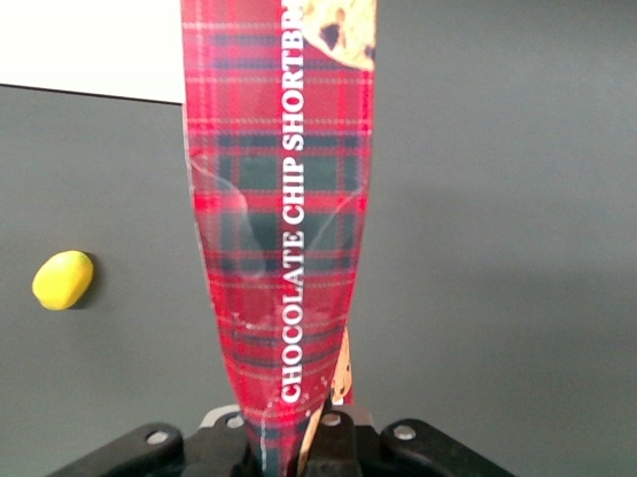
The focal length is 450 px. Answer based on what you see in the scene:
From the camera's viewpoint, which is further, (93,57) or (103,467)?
(93,57)

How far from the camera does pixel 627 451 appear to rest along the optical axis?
0.580 meters

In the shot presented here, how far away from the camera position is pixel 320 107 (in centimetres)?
9.3

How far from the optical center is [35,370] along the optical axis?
609mm

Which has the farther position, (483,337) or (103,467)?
(483,337)

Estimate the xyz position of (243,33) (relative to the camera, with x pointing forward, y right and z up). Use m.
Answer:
(0.089, -0.015, 0.041)

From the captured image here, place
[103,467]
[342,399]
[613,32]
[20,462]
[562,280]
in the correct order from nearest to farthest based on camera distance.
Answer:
[103,467] → [342,399] → [613,32] → [562,280] → [20,462]

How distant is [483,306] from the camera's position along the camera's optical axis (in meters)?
0.549

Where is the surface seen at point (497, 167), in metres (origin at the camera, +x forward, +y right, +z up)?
(0.513, 0.208, 0.082)

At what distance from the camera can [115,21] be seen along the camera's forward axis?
0.503 meters

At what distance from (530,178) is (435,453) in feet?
1.586

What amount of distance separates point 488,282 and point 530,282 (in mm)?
51

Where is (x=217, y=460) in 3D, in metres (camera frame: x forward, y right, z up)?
(0.095, -0.021, -0.047)

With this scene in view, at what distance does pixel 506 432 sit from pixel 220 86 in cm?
63.3

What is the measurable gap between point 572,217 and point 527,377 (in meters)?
0.212

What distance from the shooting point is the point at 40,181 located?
551 millimetres

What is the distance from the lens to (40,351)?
23.71 inches

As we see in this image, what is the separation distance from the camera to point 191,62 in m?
0.089

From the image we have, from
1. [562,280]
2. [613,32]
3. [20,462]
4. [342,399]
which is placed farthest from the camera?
[20,462]

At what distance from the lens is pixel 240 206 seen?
9.4 cm

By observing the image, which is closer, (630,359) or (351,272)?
(351,272)

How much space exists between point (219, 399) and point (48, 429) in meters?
0.254

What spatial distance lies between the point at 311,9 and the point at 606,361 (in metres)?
0.626
